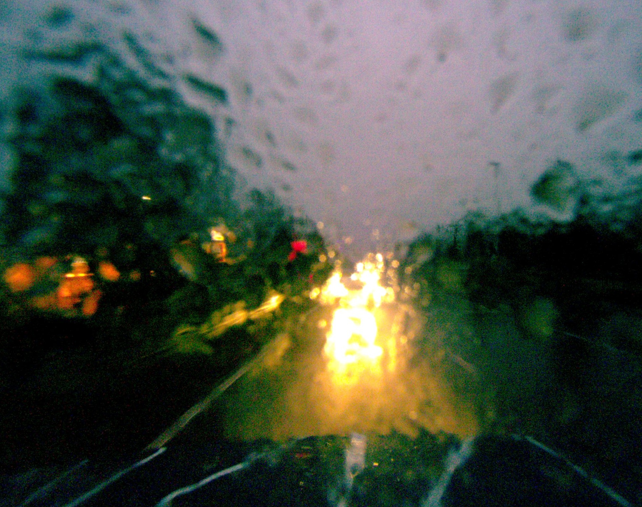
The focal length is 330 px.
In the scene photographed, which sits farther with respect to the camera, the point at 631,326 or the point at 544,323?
the point at 544,323

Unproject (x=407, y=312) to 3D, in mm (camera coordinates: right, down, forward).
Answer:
(3174, 2127, 11489)

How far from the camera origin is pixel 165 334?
20.1m

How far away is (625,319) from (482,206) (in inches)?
874

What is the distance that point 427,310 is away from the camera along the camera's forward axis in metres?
11.6

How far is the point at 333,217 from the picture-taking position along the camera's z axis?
57.9 ft

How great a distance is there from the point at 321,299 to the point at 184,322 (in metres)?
10.6

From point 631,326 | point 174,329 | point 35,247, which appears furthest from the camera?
point 174,329

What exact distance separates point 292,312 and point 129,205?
8856 millimetres

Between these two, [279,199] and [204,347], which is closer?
[204,347]

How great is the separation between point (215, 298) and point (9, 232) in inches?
1232

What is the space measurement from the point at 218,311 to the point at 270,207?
1220cm

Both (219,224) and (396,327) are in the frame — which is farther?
(219,224)

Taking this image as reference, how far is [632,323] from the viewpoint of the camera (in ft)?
36.7

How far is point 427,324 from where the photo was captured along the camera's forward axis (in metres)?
8.87

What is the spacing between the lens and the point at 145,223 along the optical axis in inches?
223

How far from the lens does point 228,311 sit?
94.2ft

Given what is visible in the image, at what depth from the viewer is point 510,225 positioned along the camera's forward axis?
73.7 meters

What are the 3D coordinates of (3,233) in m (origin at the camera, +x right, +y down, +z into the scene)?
(-6.50, -0.38, 7.78)

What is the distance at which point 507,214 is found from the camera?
216 ft

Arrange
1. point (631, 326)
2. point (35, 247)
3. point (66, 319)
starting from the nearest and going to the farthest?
1. point (35, 247)
2. point (631, 326)
3. point (66, 319)

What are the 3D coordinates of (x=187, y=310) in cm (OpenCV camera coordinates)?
(-1044, 467, 2794)

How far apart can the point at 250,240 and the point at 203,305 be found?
47.1 feet
